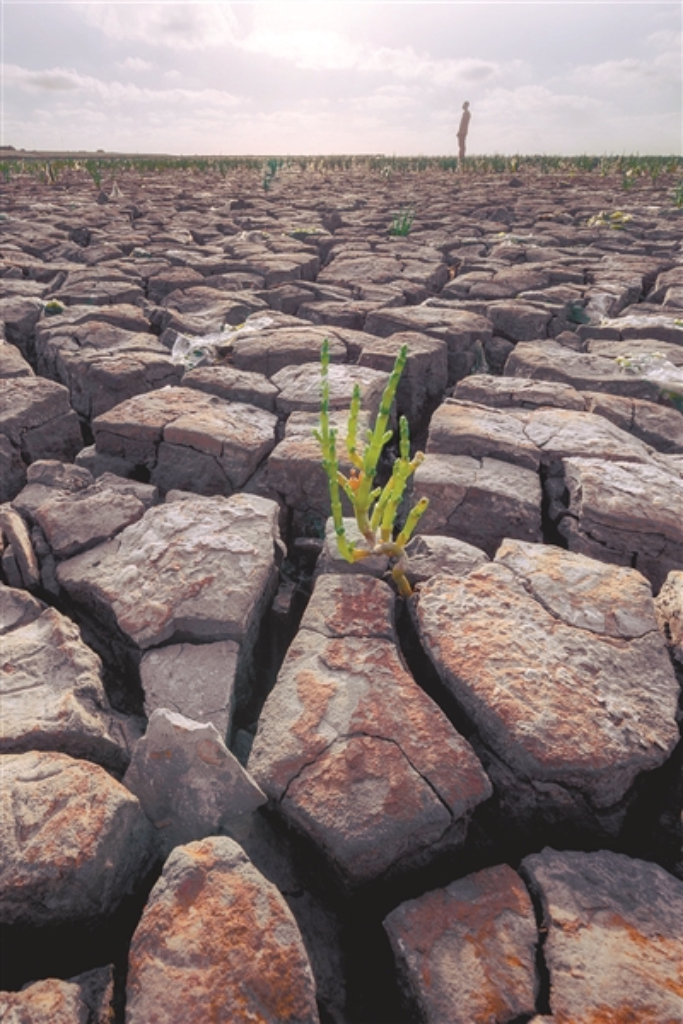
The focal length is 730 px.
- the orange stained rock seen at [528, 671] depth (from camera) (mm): 332
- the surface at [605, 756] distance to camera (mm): 304
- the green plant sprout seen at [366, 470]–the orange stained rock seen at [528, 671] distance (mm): 136
